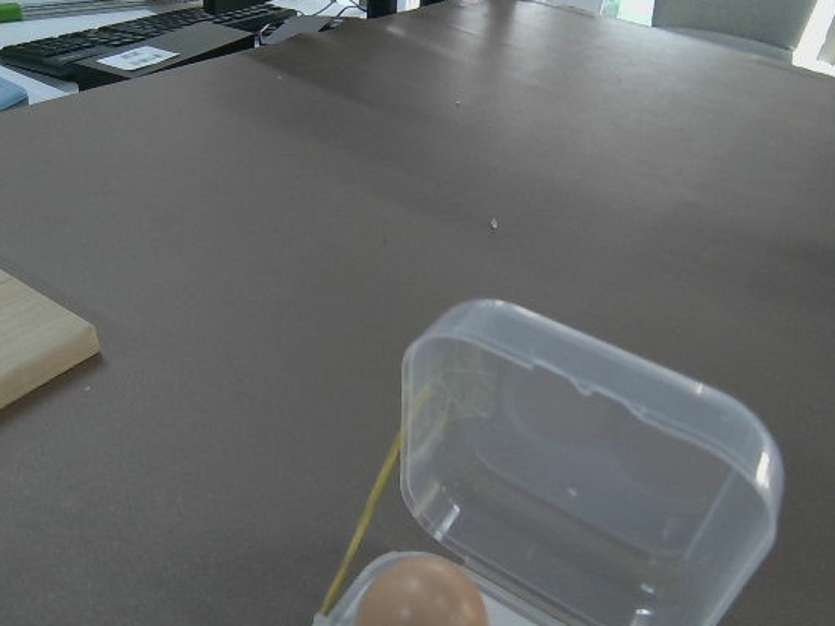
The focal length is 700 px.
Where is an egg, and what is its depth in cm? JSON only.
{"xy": [420, 616], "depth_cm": 20.4}
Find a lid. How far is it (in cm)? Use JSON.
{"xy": [593, 479], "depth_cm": 21.0}
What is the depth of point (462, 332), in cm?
18.9
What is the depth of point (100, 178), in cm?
49.9
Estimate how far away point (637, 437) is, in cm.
19.6
